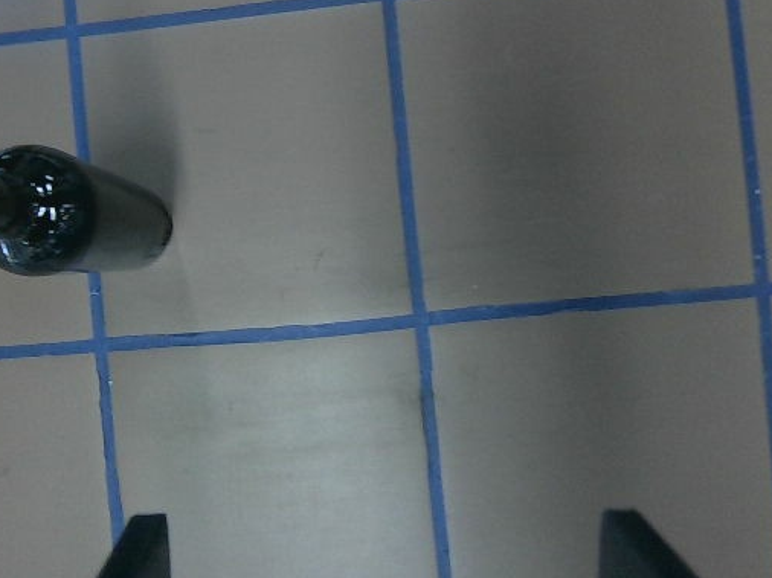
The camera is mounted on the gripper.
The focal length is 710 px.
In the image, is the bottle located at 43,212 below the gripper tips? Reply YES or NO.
NO
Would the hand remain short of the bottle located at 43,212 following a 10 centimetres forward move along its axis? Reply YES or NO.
YES
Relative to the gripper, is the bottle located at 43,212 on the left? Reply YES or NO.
YES
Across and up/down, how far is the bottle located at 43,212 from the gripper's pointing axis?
15.4 centimetres left, 6.8 centimetres up
